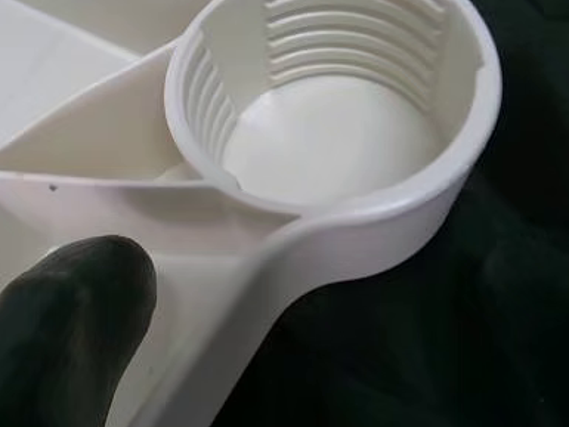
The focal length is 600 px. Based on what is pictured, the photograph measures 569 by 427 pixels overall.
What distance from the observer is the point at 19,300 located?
0.226 ft

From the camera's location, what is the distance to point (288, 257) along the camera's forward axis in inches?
3.91

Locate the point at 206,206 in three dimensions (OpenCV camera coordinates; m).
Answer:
(-0.014, -0.001, 0.108)

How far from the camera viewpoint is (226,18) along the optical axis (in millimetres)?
121

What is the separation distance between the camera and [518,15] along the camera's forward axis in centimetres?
15.8

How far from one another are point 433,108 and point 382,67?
0.59 inches

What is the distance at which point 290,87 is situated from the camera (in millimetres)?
138

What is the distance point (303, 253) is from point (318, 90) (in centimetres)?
5.1

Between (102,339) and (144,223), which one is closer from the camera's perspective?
(102,339)

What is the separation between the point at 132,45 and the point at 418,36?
73 mm

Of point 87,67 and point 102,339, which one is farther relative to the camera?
point 87,67

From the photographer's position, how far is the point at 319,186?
0.407ft

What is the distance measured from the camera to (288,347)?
0.12 m

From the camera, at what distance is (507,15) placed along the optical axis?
0.16 meters

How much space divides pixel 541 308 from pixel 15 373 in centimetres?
6.6

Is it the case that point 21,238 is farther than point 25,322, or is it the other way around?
point 21,238

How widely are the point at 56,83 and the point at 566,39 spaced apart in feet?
0.42

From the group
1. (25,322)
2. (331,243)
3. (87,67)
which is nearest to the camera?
(25,322)

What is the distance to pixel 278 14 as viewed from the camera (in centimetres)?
12.7

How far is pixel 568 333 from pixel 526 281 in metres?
0.01

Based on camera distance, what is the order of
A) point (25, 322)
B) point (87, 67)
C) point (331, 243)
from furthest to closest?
point (87, 67) → point (331, 243) → point (25, 322)

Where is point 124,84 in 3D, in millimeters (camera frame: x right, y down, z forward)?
(-36, -29, 136)

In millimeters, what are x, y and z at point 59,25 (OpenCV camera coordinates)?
(-61, -51, 160)
